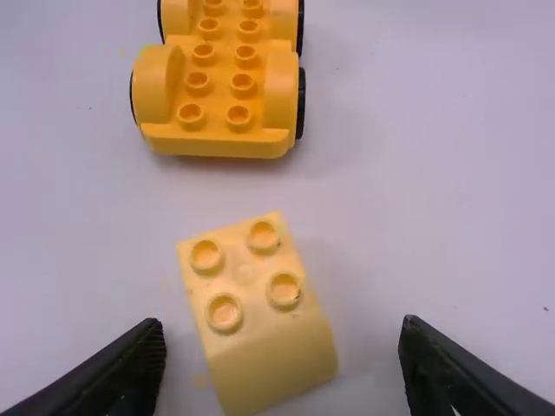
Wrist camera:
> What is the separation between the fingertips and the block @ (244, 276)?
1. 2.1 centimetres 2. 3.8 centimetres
1
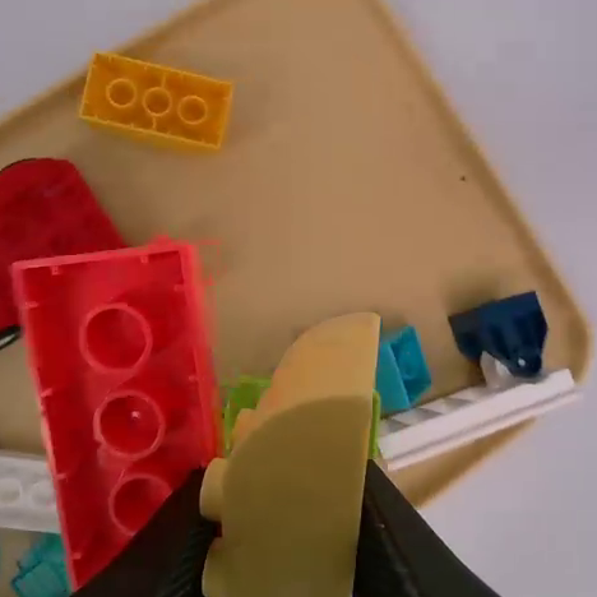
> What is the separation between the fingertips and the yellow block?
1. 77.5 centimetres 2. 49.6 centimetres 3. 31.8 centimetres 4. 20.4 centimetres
4
